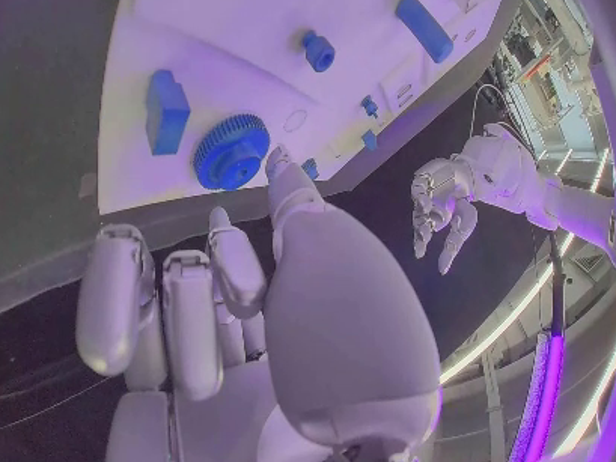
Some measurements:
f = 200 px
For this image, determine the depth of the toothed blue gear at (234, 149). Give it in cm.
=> 13.1 cm
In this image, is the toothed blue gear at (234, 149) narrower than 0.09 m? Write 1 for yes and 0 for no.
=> 1
